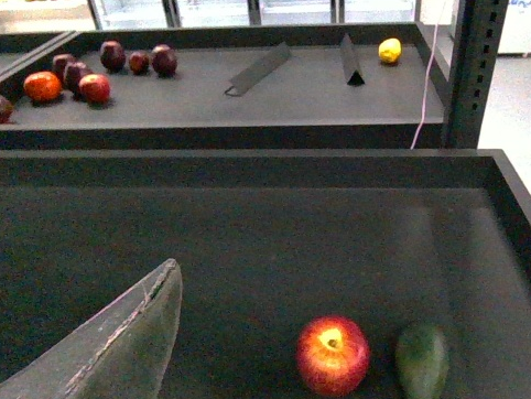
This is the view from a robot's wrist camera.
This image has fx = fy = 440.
Moving the apple over to the avocado requires a horizontal shift in the frame to the right.
Gripper direction (vertical, image) to get closer to the avocado: down.
